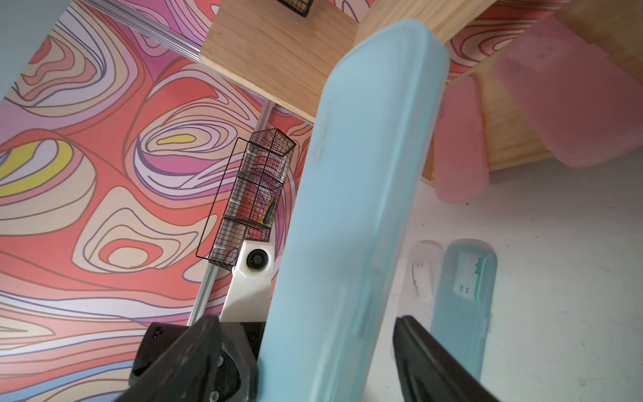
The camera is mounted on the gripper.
To bring the jaws onto the pink case located at (577,96) vertically in the wrist view, the gripper should travel 7.2 centimeters up.
Aligning the TCP with the pink case located at (577,96) requires a shift to the right.
In camera coordinates, the pink case located at (577,96) has a depth of 25.2 centimeters.
